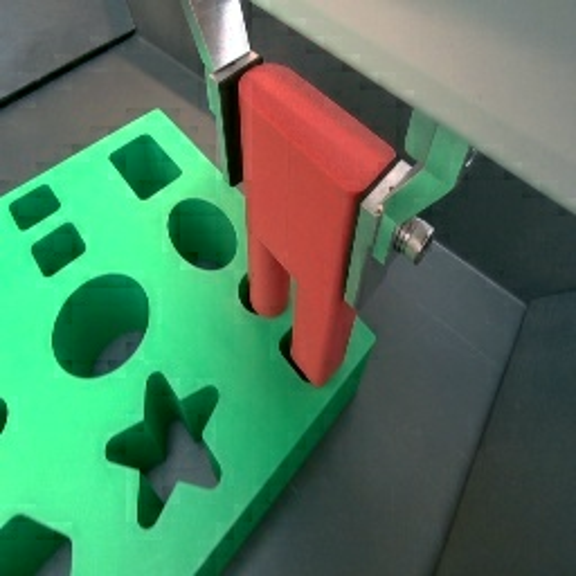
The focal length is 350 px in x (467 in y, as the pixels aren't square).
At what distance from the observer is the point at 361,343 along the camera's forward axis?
0.198 metres

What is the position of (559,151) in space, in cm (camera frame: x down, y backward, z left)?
(-1.8, -6.0, -4.8)

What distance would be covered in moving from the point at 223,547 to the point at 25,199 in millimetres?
221

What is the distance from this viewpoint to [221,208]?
0.243 metres

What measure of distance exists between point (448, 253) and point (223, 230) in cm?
18.9

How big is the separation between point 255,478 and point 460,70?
5.72 inches

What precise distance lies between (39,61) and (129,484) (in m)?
0.394

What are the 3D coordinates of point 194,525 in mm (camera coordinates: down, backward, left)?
(78, -153, 38)

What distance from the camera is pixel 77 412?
174 mm

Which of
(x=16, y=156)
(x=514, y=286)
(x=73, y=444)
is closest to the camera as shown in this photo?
(x=73, y=444)

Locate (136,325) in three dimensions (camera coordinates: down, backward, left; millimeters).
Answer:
(20, -246, 102)

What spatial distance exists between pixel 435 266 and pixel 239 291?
0.171m

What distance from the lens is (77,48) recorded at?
16.03 inches

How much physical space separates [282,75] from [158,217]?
138 mm

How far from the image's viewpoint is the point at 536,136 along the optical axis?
0.201 feet

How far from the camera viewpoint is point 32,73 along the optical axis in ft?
1.250

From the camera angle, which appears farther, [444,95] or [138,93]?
[138,93]

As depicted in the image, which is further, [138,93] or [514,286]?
[138,93]

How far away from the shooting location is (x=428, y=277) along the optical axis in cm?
28.4

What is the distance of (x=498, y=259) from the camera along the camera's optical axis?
274mm

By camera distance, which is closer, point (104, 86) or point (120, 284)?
point (120, 284)

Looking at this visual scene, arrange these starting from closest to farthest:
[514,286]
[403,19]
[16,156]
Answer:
[403,19], [514,286], [16,156]

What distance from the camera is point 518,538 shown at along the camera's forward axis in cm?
17.1
